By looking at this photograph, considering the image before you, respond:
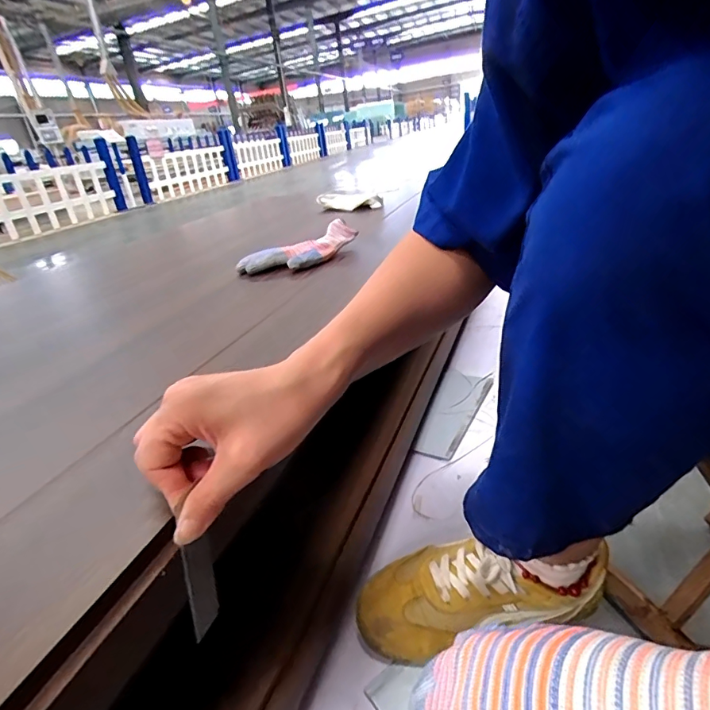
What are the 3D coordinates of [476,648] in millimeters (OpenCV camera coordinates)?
(48, 116, 182)

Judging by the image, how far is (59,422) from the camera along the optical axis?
1.323ft

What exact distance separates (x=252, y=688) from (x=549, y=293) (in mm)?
343

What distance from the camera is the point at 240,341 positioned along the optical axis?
0.486m

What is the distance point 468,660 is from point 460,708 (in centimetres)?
1.6

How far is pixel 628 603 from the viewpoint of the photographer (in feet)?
1.969

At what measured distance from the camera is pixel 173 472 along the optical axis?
0.844 ft

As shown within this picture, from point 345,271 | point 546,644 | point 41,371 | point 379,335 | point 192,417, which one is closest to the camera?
point 546,644

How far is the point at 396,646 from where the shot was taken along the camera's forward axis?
40.1cm

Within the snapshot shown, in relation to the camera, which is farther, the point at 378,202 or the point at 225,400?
the point at 378,202

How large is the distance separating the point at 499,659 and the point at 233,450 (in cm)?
15.4

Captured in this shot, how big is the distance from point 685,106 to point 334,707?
0.472m

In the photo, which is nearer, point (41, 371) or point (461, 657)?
point (461, 657)

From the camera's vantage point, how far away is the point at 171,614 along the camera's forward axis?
256 mm

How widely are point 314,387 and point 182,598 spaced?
14.3cm

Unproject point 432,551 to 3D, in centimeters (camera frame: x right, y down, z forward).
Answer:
(7.8, 19.9, 46.7)

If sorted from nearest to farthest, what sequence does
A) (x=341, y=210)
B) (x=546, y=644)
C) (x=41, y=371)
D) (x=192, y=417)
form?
(x=546, y=644) → (x=192, y=417) → (x=41, y=371) → (x=341, y=210)

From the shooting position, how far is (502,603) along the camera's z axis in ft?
1.314

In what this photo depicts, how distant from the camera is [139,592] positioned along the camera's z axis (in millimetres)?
236

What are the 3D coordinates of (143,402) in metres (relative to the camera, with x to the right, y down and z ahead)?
(-0.181, 0.040, 0.394)

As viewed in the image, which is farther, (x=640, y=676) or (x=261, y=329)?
(x=261, y=329)

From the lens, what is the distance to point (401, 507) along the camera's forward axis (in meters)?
0.589

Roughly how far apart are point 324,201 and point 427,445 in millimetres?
779
